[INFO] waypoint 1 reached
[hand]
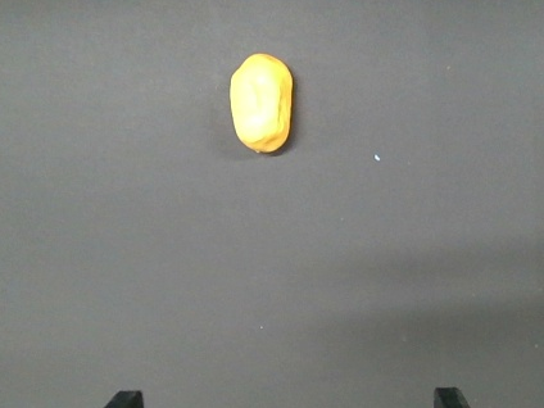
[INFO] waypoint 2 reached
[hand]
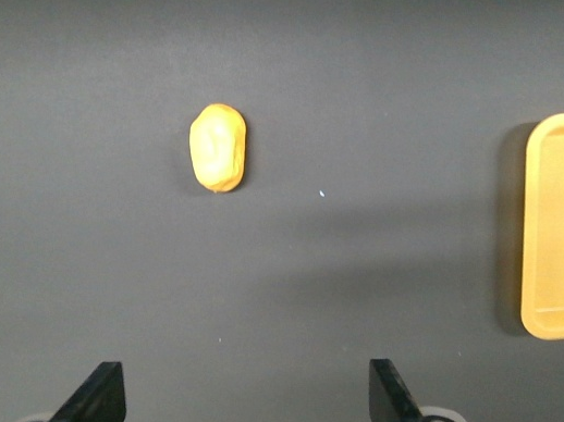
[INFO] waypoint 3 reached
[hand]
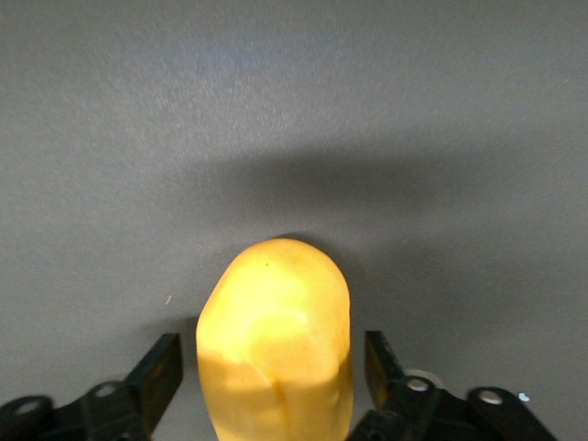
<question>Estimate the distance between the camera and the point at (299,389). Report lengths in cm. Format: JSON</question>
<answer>{"estimate_cm": 10.9}</answer>
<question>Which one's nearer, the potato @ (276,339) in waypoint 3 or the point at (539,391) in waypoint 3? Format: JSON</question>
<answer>{"estimate": "potato @ (276,339) in waypoint 3"}</answer>
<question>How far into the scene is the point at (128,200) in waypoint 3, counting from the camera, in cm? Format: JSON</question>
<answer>{"estimate_cm": 14.7}</answer>
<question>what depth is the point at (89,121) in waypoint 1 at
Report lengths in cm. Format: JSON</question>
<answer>{"estimate_cm": 54.8}</answer>
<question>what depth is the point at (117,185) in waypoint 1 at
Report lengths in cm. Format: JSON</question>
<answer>{"estimate_cm": 55.2}</answer>
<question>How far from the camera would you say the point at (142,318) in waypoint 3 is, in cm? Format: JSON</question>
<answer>{"estimate_cm": 15.7}</answer>
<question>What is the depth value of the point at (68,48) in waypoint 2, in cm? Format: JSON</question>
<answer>{"estimate_cm": 46.5}</answer>
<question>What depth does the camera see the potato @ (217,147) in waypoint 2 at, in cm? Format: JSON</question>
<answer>{"estimate_cm": 43.9}</answer>
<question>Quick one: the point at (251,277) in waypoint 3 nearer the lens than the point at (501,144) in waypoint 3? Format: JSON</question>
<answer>{"estimate": true}</answer>
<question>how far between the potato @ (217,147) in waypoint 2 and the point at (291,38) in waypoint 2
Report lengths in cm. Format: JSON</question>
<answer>{"estimate_cm": 14.6}</answer>
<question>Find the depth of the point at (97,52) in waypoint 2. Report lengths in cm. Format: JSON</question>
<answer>{"estimate_cm": 46.6}</answer>
